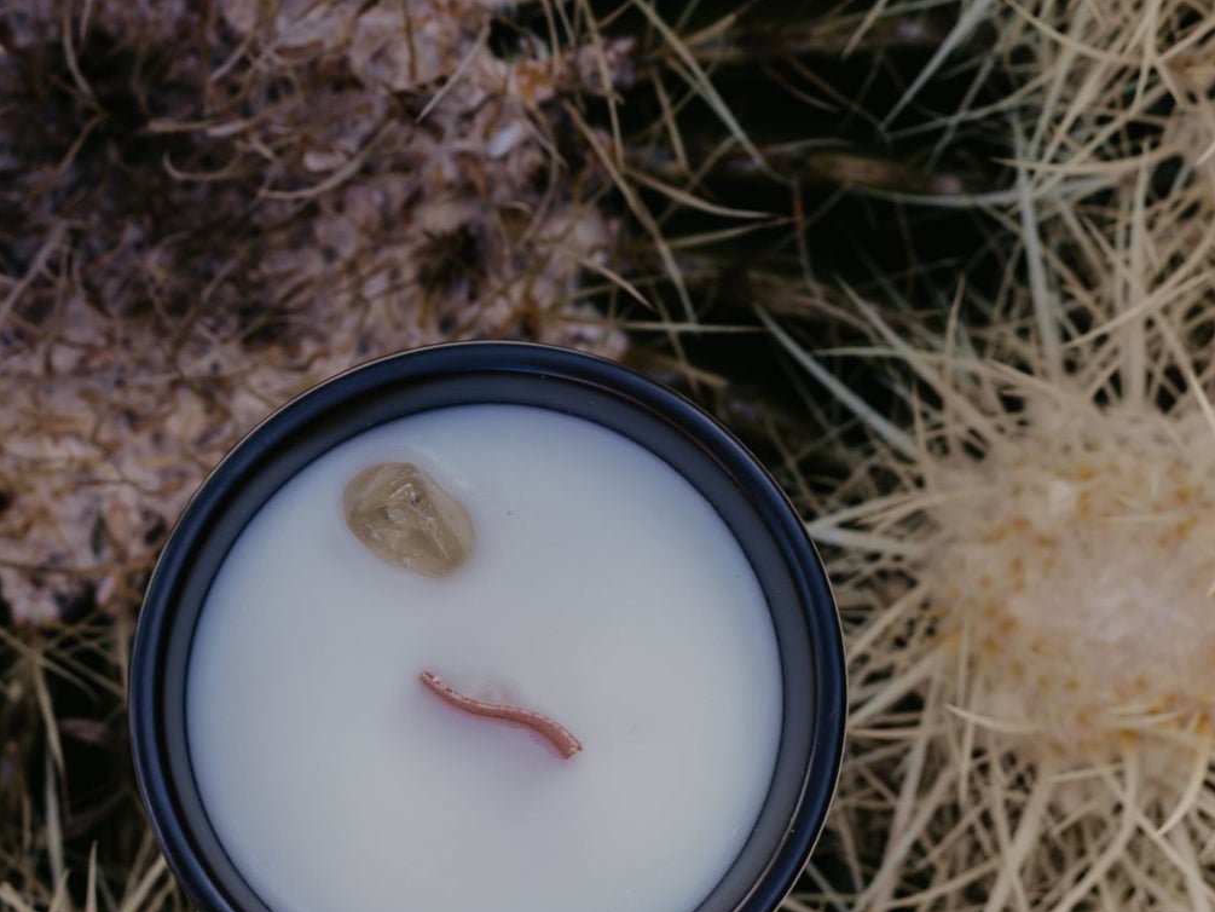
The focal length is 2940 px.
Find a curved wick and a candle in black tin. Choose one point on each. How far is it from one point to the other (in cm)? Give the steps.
Curved wick: pixel (502, 714), depth ≈ 31.0 cm
Candle in black tin: pixel (489, 694), depth ≈ 31.5 cm
Gap across the image ≈ 0.2 cm
Depth gap = 31.5 − 31.0 = 0.5 cm
Straight-line distance = √(gap across the image² + depth gap²) = √(0.2² + 0.5²) = 0.5 cm
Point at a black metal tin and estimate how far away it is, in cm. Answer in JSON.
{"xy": [764, 555], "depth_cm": 31.9}
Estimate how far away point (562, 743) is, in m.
0.31
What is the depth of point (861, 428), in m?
0.39
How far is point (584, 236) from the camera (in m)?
0.37
